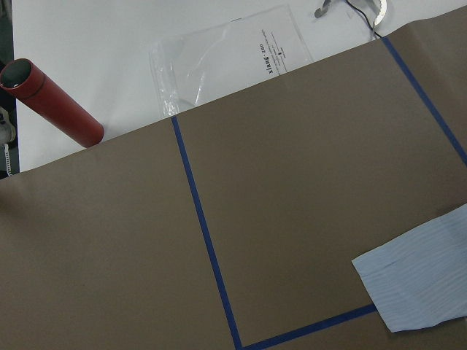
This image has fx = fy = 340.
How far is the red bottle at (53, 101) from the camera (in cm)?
61.6
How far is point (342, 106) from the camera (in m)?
0.550
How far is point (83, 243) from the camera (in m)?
0.545
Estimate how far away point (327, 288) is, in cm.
46.1
